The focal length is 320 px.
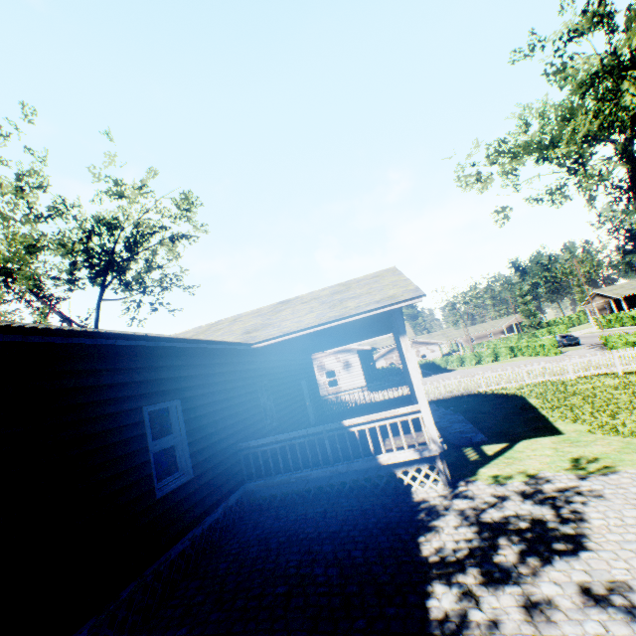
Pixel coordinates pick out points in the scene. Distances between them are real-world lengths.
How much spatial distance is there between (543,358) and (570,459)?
1299 inches

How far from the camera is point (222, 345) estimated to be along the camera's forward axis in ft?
21.9

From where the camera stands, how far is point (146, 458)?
18.2 feet

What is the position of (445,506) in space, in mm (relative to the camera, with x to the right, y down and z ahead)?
(2563, 3780, 6383)

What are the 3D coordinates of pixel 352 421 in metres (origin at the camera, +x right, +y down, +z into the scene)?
(0.84, 2.55, 7.80)

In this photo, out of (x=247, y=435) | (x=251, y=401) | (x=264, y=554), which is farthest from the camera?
(x=251, y=401)

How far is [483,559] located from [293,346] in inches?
312

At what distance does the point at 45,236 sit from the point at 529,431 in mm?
28955

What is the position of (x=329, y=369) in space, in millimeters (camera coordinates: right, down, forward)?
(955, 4277, 26578)

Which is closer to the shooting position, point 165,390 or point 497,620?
point 497,620

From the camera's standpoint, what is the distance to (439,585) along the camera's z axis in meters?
4.30

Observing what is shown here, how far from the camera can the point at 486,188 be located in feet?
84.2

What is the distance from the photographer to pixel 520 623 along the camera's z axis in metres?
3.54

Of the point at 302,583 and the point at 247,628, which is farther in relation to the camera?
the point at 302,583

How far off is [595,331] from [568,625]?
6362 cm

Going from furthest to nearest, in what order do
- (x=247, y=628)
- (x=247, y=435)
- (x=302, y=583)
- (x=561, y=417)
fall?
(x=561, y=417)
(x=247, y=435)
(x=302, y=583)
(x=247, y=628)

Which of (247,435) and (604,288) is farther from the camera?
(604,288)

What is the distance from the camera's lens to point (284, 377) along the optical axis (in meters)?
13.4

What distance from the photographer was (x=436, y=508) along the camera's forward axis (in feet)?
20.9

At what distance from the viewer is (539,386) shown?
723 inches

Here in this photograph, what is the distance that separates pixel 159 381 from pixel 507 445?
9470 mm

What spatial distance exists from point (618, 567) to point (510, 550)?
1226 millimetres

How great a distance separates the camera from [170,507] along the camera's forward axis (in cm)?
576
